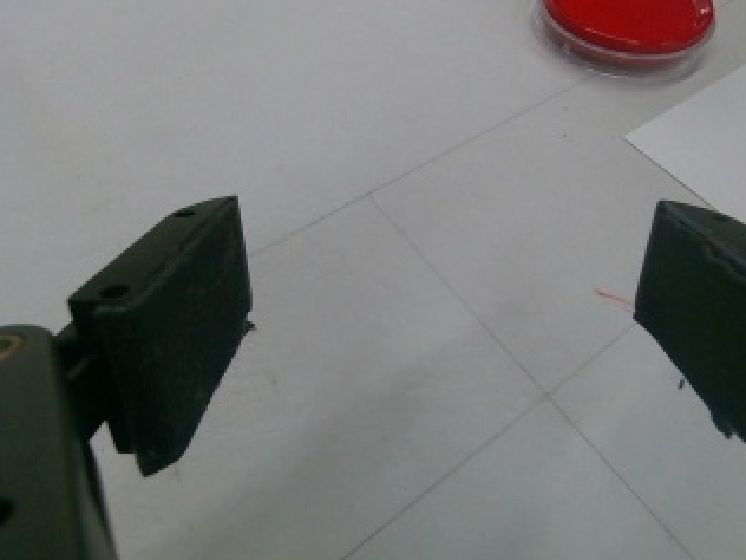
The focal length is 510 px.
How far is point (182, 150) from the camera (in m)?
0.193
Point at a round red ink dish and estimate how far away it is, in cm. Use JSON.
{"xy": [631, 34], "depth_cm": 21.7}
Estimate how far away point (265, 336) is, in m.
0.153
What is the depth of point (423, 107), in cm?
21.0
